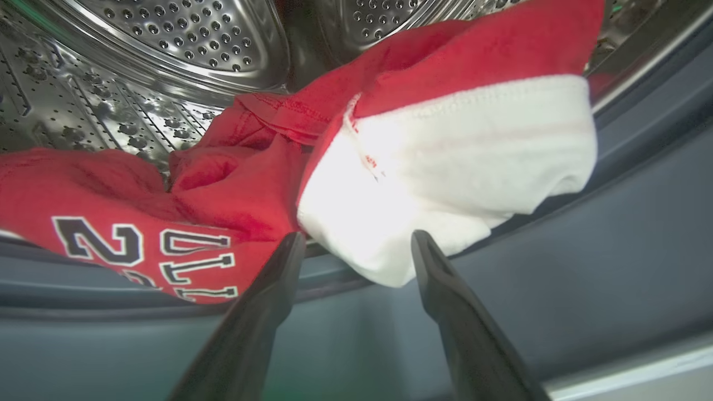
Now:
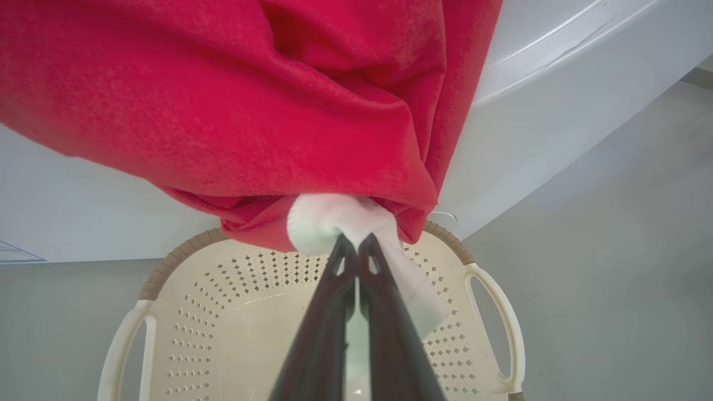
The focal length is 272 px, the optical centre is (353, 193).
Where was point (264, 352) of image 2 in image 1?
out of view
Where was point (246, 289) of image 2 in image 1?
out of view
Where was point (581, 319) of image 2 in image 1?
out of view
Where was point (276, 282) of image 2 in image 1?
out of view
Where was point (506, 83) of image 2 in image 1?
out of view
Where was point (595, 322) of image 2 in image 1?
out of view
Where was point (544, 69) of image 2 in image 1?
out of view
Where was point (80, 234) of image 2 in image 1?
out of view
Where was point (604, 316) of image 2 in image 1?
out of view
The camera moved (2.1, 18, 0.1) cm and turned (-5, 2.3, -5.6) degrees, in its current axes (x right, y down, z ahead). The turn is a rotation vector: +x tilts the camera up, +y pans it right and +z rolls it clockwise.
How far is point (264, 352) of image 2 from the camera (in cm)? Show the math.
Match in image 1: out of view, so can't triangulate
Estimated depth ≈ 28.9 cm
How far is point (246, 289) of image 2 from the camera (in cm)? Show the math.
Match in image 1: out of view, so can't triangulate
Estimated depth ≈ 29.2 cm
